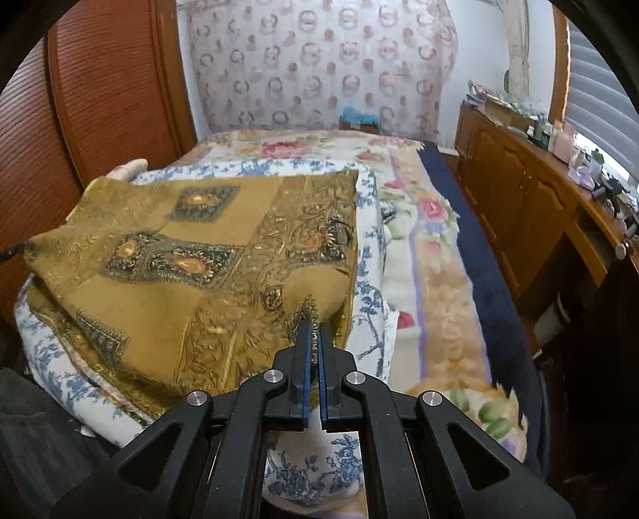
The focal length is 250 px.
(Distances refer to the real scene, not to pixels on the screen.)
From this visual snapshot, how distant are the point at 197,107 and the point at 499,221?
2679mm

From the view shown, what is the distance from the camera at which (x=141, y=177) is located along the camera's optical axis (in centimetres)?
47.4

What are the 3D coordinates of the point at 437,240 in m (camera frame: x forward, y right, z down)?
(0.667, 0.371, -0.074)

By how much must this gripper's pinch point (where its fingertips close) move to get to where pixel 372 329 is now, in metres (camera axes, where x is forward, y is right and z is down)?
(0.068, 0.049, 0.018)

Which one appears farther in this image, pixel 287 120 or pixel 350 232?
pixel 287 120

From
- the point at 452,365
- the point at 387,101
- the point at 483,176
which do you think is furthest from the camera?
the point at 387,101

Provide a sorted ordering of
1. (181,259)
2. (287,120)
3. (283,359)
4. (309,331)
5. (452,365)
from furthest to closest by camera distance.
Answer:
(287,120)
(452,365)
(181,259)
(309,331)
(283,359)

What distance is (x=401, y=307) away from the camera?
512 millimetres

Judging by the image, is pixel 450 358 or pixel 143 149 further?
pixel 143 149

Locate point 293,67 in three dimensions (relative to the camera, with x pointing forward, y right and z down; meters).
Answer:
(1.554, -0.159, -1.644)

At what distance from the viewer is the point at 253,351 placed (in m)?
0.161

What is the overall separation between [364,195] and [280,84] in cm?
200.2

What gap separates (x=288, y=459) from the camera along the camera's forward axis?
0.125 meters

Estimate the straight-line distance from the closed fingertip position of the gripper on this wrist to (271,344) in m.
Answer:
0.050

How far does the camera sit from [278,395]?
71 mm

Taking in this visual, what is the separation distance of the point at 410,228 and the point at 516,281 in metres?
0.862

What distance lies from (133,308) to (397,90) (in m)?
2.192

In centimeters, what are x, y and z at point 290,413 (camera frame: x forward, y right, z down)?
(6.4, -0.7, 4.5)

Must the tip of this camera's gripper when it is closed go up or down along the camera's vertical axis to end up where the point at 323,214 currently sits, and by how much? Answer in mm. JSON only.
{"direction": "up", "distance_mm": 93}

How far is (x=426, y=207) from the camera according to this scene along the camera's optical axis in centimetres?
77.6

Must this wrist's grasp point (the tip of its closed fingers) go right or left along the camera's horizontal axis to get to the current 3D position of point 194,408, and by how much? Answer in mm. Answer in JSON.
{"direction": "left", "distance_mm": 36}

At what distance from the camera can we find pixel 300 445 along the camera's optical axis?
133 millimetres

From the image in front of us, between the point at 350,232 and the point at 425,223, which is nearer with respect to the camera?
the point at 350,232

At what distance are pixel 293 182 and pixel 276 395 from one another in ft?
1.058

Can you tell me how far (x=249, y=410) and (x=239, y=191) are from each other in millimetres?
340

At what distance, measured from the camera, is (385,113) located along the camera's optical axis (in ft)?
5.659

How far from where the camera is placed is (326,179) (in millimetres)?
337
